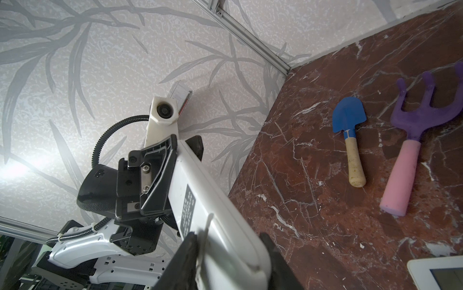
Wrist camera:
Q: Want the blue trowel closer to the image centre? Push it from which side, left or right?
A) left B) right
A: B)
Q: If this photo were mirrored by mistake, on which side of the pink-handled purple rake would the remote control appear, right or left?
A) right B) left
A: A)
Q: In an image editor, if I drag the gripper horizontally until it overlaps the pink-handled purple rake, which direction, left or right, do I drag?
A) left B) right
A: B)
Q: Starting from the centre of the picture, which direction leads toward the blue trowel, left or right?
A) right B) left
A: A)
Q: If the remote control and the pink-handled purple rake were towed in a line straight toward the camera, would the pink-handled purple rake be in front?
A) yes B) no
A: B)
Q: Would the pink-handled purple rake need a longer hook than the remote control to pull it in to the camera?
A) yes B) no
A: A)
